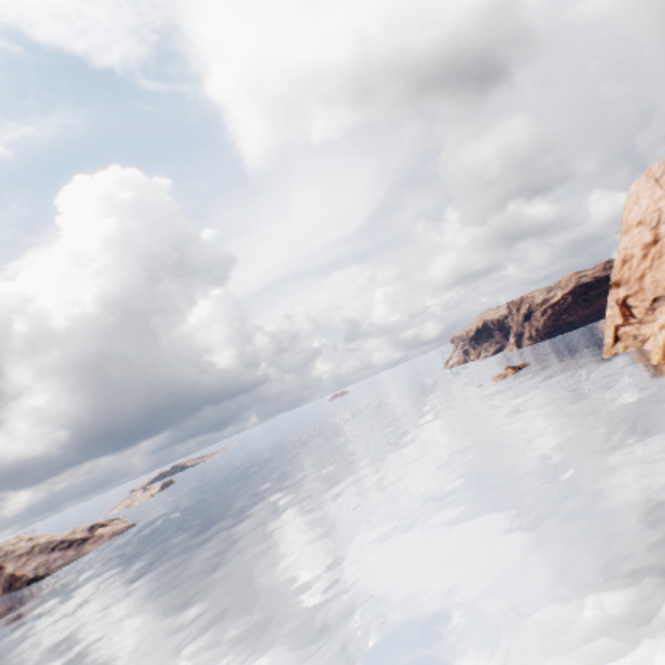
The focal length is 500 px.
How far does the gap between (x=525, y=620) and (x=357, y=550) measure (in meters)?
22.9

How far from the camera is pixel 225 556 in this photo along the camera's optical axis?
65209 millimetres

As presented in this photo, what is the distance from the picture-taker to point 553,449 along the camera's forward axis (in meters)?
47.6

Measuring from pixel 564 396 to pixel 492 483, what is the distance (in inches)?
1072

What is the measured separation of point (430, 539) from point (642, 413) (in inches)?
975

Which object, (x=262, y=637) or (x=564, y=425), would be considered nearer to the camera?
(x=262, y=637)

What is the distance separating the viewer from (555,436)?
51260 millimetres

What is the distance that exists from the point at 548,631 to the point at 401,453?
54.9 meters

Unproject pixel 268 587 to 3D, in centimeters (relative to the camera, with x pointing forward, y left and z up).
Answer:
(4701, 539, -2325)

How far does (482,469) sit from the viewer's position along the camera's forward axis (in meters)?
51.9

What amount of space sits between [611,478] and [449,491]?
58.5 feet

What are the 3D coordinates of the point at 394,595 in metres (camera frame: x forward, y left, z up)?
(34.12, -4.49, -17.98)

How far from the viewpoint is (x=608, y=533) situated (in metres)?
28.7

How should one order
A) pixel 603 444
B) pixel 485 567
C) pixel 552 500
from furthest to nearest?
pixel 603 444 > pixel 552 500 > pixel 485 567

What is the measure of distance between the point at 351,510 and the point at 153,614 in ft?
74.5

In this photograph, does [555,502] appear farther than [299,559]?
No

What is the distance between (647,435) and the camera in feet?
131

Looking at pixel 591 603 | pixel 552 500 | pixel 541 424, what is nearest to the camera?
pixel 591 603

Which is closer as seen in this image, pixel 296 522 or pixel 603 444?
pixel 603 444

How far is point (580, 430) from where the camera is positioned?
162 ft

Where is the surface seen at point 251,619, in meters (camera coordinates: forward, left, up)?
(41.94, 6.15, -23.14)

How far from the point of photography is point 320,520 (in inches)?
2413

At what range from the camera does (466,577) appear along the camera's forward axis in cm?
3188
